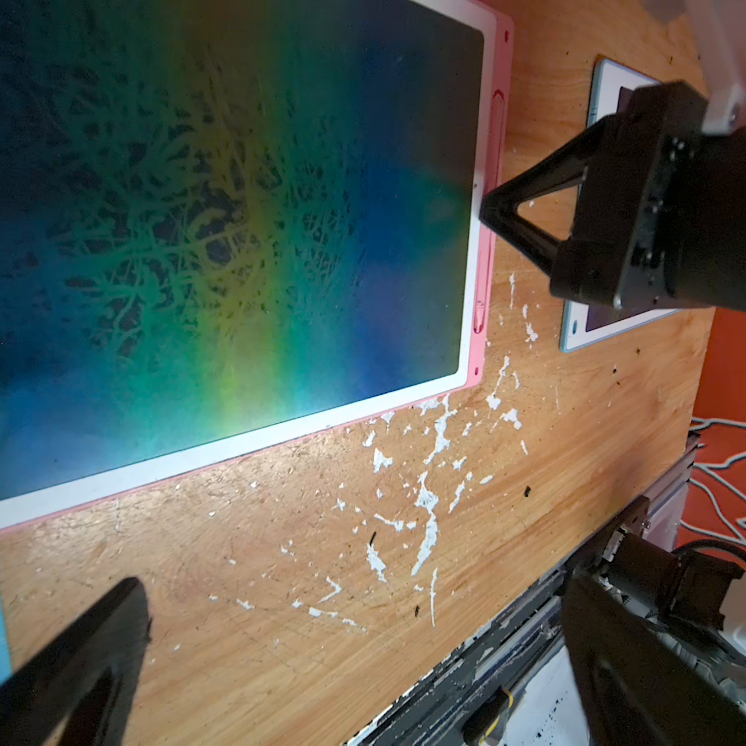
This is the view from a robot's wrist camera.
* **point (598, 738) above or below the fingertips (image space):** below
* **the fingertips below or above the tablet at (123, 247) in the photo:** below
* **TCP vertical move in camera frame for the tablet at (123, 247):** up
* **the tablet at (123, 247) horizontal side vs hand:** left
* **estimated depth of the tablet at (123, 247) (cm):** 13.7
